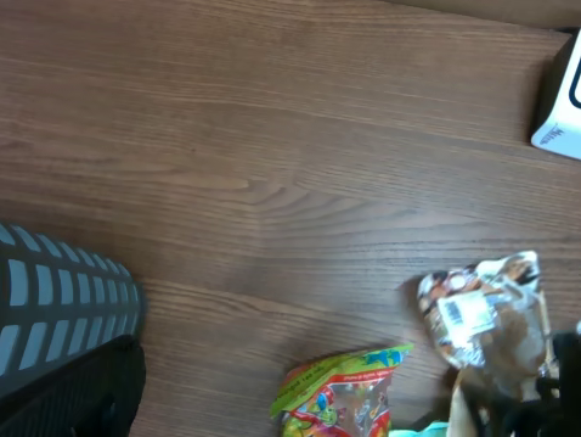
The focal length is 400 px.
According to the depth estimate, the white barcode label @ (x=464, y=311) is 38 cm from the camera.
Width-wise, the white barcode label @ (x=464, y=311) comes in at 5 cm.
